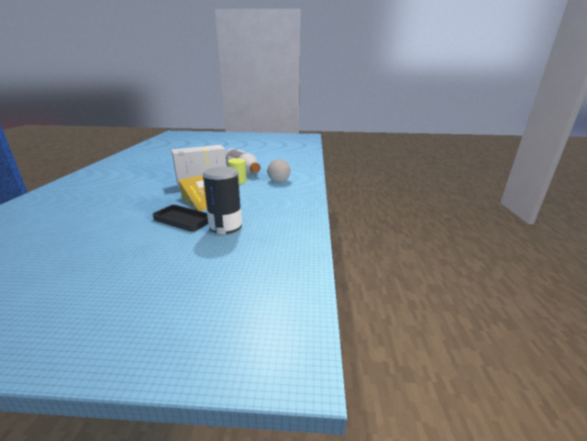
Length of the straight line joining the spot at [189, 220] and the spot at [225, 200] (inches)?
5
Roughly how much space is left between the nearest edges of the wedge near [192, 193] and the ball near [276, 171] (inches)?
7
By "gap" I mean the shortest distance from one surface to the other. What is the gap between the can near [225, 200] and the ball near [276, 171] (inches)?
9
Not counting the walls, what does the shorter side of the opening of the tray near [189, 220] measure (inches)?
2
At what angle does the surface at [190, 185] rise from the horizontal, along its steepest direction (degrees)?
25
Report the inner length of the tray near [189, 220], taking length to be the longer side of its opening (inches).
4
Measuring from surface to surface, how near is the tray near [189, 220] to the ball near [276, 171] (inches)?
10
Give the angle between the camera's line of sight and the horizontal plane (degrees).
27
